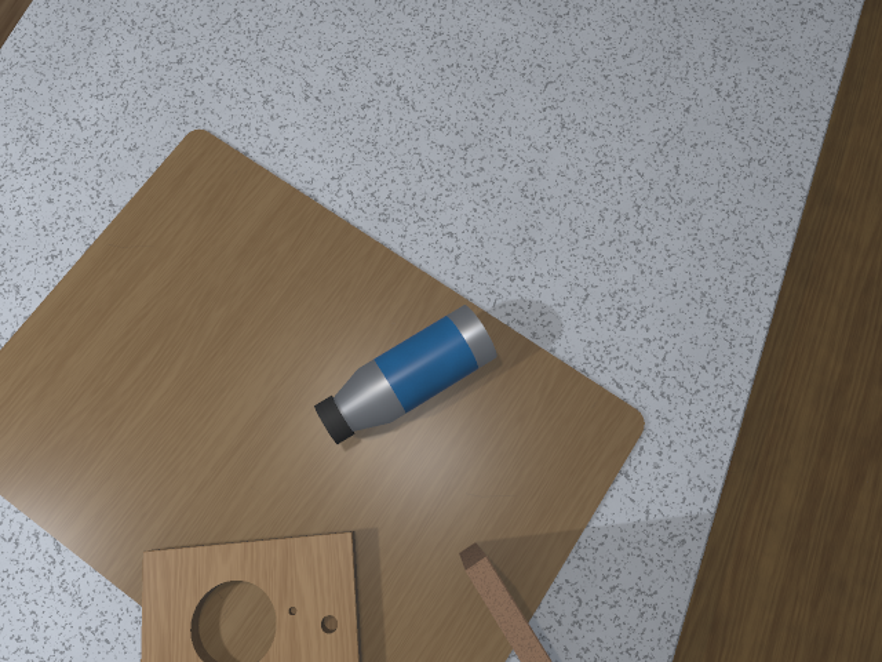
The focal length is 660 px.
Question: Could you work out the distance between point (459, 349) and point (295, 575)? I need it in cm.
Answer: 17.7 cm

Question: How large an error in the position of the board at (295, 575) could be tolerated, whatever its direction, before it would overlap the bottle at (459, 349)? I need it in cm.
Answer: 5.6 cm

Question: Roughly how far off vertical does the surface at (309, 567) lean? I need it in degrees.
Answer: 90 degrees

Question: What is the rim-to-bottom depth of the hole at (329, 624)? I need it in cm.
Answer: 1.2 cm

